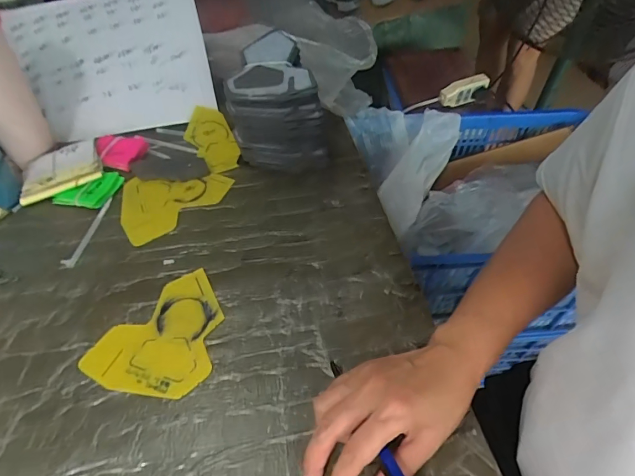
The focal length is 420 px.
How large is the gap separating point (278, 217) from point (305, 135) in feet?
0.321

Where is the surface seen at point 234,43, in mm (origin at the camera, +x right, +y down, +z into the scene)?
(-121, -285, 616)

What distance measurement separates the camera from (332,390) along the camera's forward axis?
0.317m

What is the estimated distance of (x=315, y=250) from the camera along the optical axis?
452mm

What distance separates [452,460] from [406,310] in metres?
0.131

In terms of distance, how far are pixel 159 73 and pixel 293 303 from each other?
0.381 meters

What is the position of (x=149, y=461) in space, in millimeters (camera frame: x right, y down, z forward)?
(-128, 171, 320)

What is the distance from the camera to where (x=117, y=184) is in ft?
1.650

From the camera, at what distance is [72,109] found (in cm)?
55.9

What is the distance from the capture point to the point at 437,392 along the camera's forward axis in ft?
0.989

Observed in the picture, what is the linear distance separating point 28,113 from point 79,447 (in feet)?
1.240

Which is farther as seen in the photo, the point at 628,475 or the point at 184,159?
the point at 184,159

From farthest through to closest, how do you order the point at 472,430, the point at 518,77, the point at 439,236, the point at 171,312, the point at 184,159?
1. the point at 518,77
2. the point at 439,236
3. the point at 184,159
4. the point at 171,312
5. the point at 472,430

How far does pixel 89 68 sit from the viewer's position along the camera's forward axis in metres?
0.564

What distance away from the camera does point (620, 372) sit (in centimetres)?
21.1

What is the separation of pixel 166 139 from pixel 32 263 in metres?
0.227

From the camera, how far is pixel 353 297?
1.360ft

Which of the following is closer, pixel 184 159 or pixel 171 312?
pixel 171 312

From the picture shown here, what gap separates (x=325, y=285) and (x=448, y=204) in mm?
364

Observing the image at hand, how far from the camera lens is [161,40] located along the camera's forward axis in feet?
1.835

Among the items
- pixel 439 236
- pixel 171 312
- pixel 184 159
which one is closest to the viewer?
pixel 171 312

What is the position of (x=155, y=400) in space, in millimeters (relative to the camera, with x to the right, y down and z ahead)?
(-135, 135, 350)

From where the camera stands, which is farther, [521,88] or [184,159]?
[521,88]
